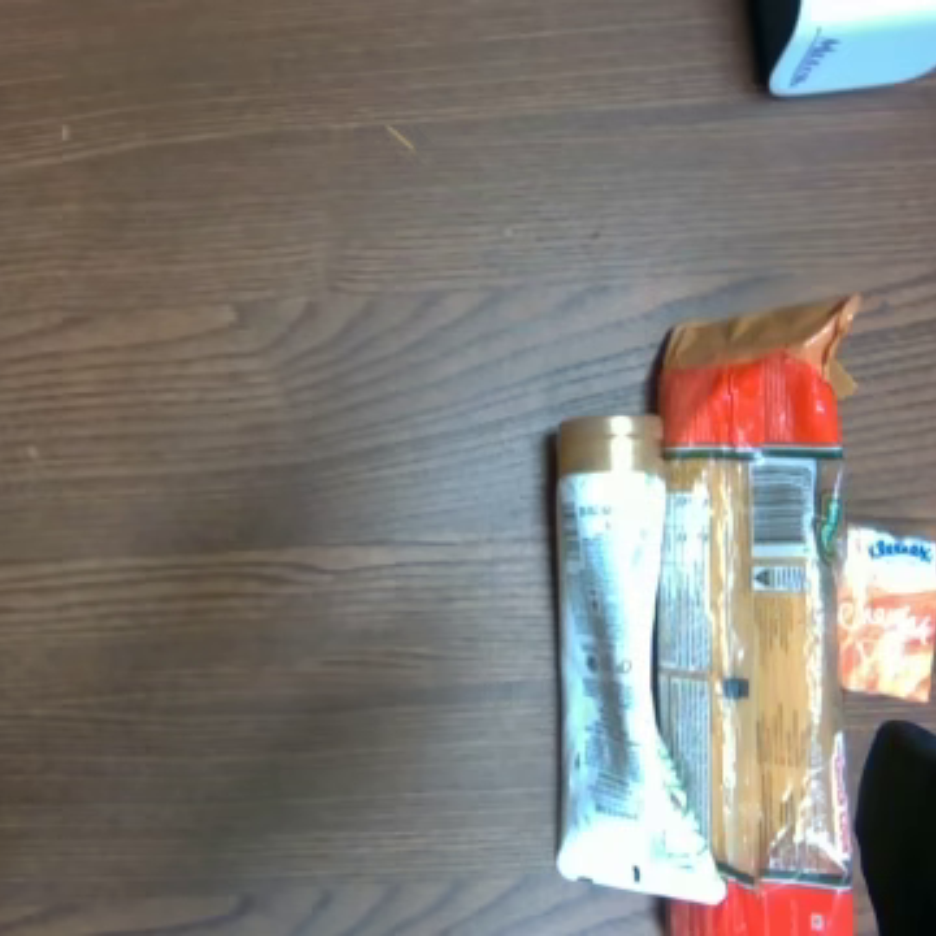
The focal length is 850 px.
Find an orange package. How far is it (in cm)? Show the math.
Position in the image: (895, 562)
Edge pixels: (877, 693), (897, 536)
Size in pixels = √((897 − 877)² + (693 − 536)²) = 158 px
Real size ≈ 7.2 cm
Depth = focal length × real size / size in pixels = 850 × 7.2 / 158 = 38.7 cm
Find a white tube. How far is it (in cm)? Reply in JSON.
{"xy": [635, 846], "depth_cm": 36.1}
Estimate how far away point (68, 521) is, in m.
0.416
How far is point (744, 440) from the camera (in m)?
0.366
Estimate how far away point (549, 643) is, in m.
0.408
